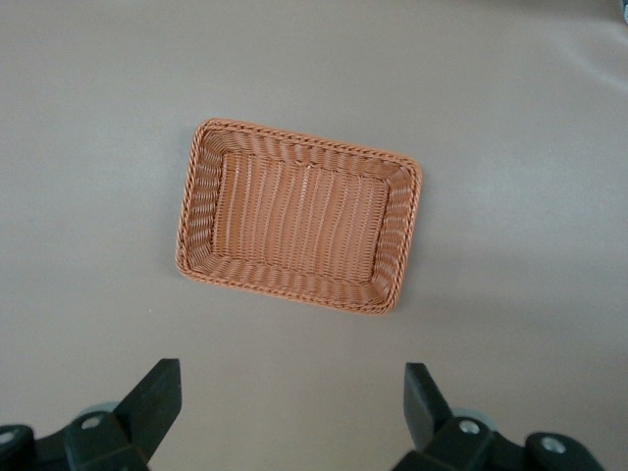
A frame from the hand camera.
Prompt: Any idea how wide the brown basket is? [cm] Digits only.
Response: 24.3

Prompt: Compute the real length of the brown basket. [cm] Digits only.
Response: 34.3

